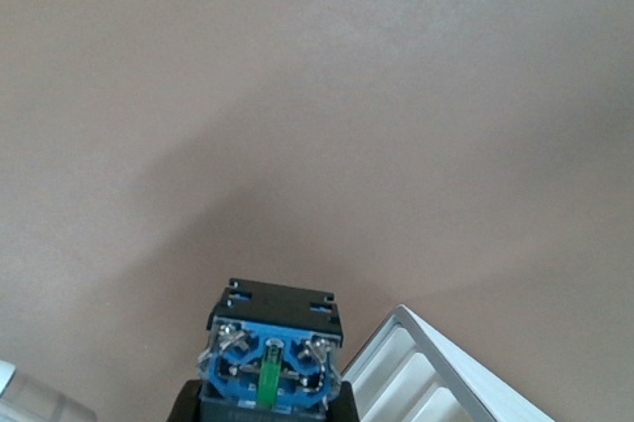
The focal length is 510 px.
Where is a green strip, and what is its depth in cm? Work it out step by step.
Pixel: (269, 370)
Endpoints: (264, 407), (274, 341)
Size in pixels = sqrt((274 - 264)**2 + (407 - 341)**2) = 67 px
Physical size ~ 1.7 cm
Depth = focal length * physical size / size in pixels = 510 * 1.7 / 67 = 12.9 cm
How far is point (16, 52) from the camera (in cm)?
46.3
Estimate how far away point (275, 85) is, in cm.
47.2
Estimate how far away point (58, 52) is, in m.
0.464
